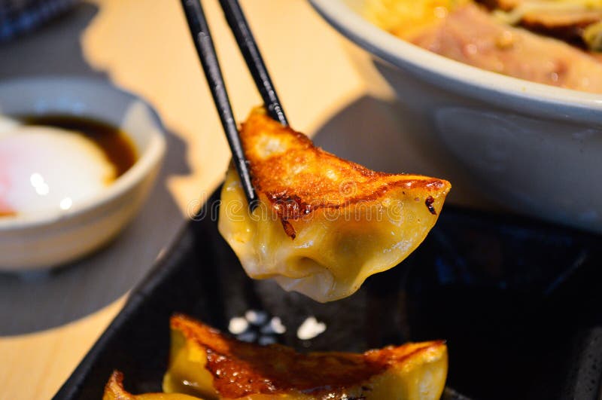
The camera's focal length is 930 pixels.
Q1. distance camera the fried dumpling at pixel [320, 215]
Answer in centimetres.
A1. 30 centimetres

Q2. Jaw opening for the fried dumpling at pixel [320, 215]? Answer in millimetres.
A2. 46 millimetres

